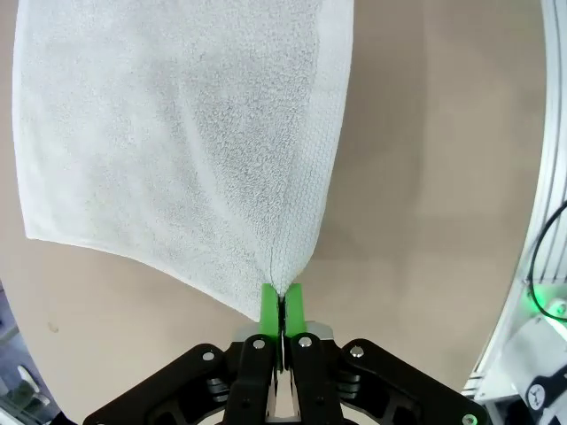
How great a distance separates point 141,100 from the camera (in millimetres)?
218

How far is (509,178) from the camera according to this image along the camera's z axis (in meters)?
0.201

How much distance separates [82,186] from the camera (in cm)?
25.1

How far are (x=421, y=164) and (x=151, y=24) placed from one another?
0.735 feet

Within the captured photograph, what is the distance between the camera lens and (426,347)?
25.8 centimetres

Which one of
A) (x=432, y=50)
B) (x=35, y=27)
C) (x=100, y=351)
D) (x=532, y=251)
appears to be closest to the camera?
(x=432, y=50)

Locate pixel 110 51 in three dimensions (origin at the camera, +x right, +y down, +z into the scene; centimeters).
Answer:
(-13.8, -13.4, 20.7)

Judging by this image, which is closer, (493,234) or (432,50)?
(432,50)

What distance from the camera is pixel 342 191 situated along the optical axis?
0.735 ft

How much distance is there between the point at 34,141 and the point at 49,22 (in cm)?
11.9

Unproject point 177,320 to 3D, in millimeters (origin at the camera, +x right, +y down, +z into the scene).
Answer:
(-99, 97, 283)

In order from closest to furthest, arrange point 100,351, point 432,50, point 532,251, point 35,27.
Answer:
point 432,50 < point 35,27 < point 100,351 < point 532,251

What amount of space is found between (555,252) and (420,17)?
0.399 metres

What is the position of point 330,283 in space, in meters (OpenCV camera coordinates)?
(0.037, 0.052, 0.249)

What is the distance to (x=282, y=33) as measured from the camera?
182 millimetres

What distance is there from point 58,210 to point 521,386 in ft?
2.063

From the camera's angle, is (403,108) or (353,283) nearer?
(403,108)

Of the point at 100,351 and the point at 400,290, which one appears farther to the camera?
the point at 100,351

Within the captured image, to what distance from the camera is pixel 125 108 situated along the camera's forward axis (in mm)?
222

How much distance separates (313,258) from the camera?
9.59 inches

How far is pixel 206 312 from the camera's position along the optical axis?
0.900 feet

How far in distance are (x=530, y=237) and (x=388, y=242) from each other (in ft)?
0.939

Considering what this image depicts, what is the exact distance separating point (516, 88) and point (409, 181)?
0.374 feet
